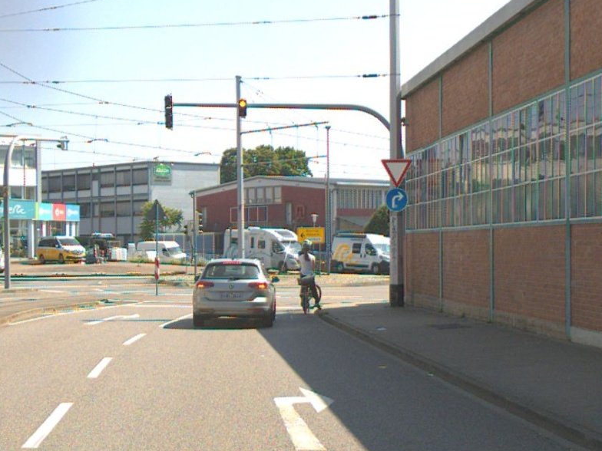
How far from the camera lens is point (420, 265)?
32.6 m

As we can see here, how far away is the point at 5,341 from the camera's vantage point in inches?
871

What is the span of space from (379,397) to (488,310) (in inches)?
442

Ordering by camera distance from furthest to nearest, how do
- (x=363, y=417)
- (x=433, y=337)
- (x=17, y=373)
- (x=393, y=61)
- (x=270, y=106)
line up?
(x=270, y=106) → (x=393, y=61) → (x=433, y=337) → (x=17, y=373) → (x=363, y=417)

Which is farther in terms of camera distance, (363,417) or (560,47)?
(560,47)

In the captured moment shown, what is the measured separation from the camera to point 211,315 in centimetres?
2755

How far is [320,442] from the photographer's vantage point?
1041cm

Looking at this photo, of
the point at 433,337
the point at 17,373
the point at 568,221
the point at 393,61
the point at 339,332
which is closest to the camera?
the point at 17,373

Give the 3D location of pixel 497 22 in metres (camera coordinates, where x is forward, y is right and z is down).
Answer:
(23.30, 3.61, -3.56)

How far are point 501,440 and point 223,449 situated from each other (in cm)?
244

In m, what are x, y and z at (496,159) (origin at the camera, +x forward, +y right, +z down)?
(23.91, 3.70, -1.18)

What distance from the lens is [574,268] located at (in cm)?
1930

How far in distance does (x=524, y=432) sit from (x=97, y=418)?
3966 millimetres

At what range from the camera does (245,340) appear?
22.7 m

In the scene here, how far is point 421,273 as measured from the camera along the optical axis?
107 feet

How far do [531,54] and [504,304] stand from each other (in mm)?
4706

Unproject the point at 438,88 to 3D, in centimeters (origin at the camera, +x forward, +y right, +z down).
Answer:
(2977, 325, -309)

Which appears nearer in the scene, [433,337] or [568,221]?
[568,221]

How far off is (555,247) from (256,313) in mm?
8640

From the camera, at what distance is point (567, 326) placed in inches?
771

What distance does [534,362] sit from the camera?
54.3 feet

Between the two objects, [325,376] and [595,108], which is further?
[595,108]

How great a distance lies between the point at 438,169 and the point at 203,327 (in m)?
9.03
